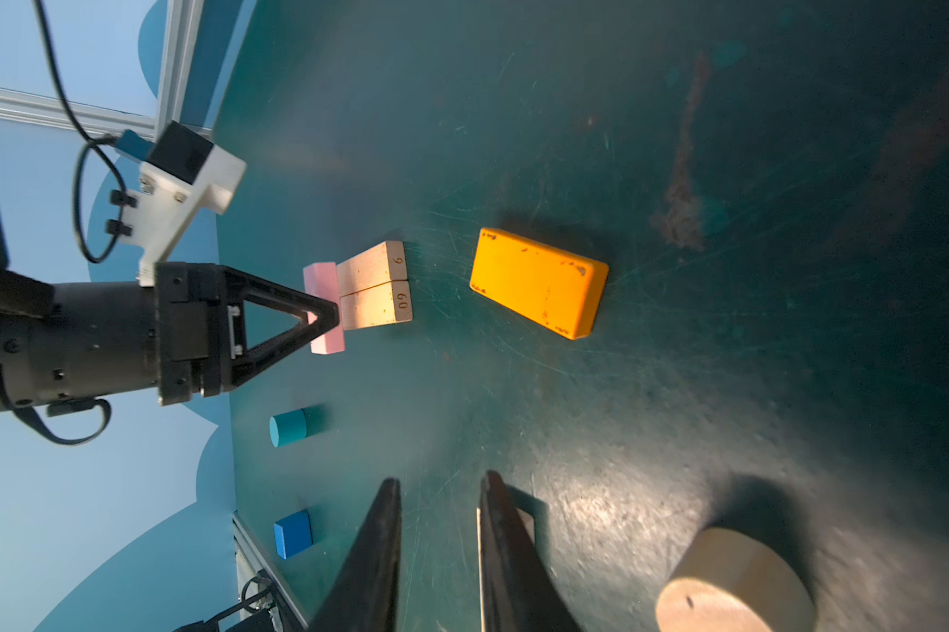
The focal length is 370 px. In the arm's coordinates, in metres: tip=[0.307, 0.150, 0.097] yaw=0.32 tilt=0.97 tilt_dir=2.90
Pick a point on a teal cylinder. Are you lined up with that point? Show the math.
Teal cylinder: at (288, 427)
Where the gripper would land if lowered straight down: (591, 416)
Error right in the image: about -0.316 m
Error up in the image: about -0.092 m
Image right, in the arm's axes = (cos(yaw), sin(yaw)) = (cos(0.32), sin(0.32)) = (0.949, 0.315)
Image up, in the arm's axes = (-sin(yaw), cos(yaw)) = (-0.315, 0.949)
Move = error right * image right + error up * image up = -0.316 * (0.949, 0.315) + (-0.092) * (-0.315, 0.949) = (-0.271, -0.187) m
Target = tip + move = (0.307, 0.150) + (-0.271, -0.187) = (0.036, -0.037) m
Length of the move = sqrt((-0.271)^2 + (-0.187)^2) = 0.329 m
Lined up (within 0.02 m)? 0.329 >= 0.02, so no
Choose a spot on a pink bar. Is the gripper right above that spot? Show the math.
Pink bar: at (320, 273)
Where the gripper would land if lowered straight down: (591, 416)
Error right in the image: about -0.176 m
Error up in the image: about 0.056 m
Image right, in the arm's axes = (cos(yaw), sin(yaw)) = (cos(0.32), sin(0.32)) = (0.949, 0.315)
Image up, in the arm's axes = (-sin(yaw), cos(yaw)) = (-0.315, 0.949)
Move = error right * image right + error up * image up = -0.176 * (0.949, 0.315) + 0.056 * (-0.315, 0.949) = (-0.185, -0.002) m
Target = tip + move = (0.307, 0.150) + (-0.185, -0.002) = (0.122, 0.148) m
Length of the move = sqrt((-0.185)^2 + (-0.002)^2) = 0.185 m
Lined up (within 0.02 m)? 0.185 >= 0.02, so no
